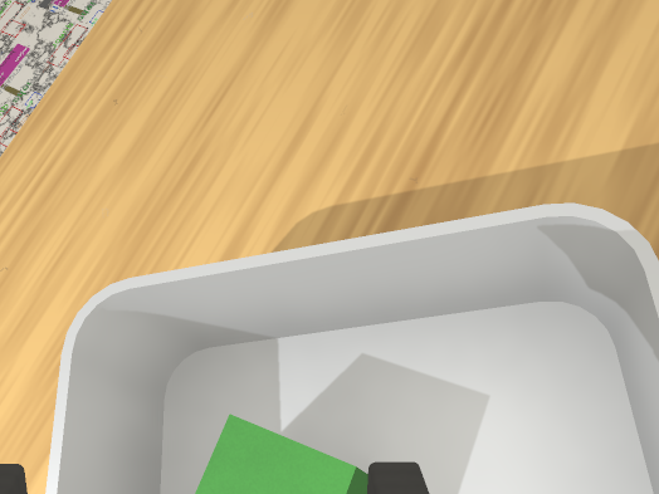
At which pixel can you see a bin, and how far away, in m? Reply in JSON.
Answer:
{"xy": [406, 366], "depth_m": 0.221}

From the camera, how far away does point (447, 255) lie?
185mm

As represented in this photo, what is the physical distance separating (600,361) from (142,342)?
143 millimetres

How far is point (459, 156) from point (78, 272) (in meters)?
0.161

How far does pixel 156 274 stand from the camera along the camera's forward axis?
191 millimetres

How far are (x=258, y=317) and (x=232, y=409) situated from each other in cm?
3.7

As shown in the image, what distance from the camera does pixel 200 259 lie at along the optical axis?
26.3 cm

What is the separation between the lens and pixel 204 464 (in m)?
0.223

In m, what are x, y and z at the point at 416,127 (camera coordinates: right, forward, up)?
(0.033, 0.264, 0.046)

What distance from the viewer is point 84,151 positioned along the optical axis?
305 mm

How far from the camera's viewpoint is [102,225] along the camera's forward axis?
28.3cm

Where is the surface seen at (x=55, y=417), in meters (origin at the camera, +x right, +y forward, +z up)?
(-0.076, 0.179, -0.047)

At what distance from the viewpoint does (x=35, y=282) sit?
27.9 cm

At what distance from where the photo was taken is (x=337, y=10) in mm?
301
